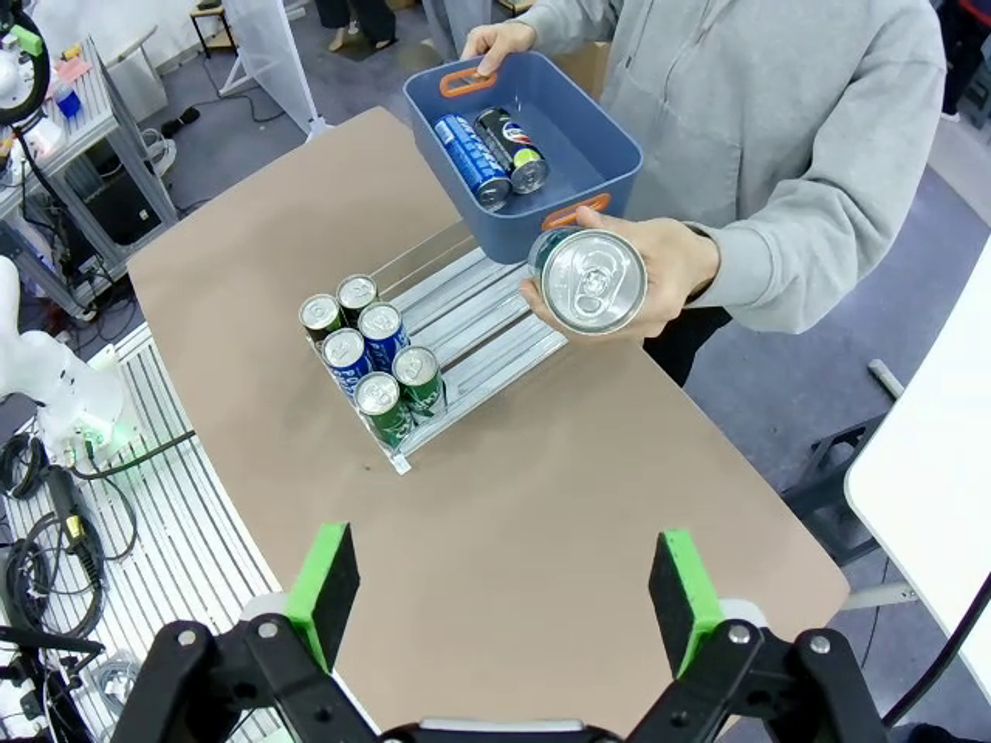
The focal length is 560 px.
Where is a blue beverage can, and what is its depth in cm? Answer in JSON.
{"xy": [380, 321], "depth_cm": 64.8}
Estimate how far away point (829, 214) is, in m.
0.469
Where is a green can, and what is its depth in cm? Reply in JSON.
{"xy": [414, 364], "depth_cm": 62.4}
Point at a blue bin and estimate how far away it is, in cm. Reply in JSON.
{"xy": [593, 158], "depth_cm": 64.7}
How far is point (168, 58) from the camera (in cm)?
248.9
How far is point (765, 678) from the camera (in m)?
0.084
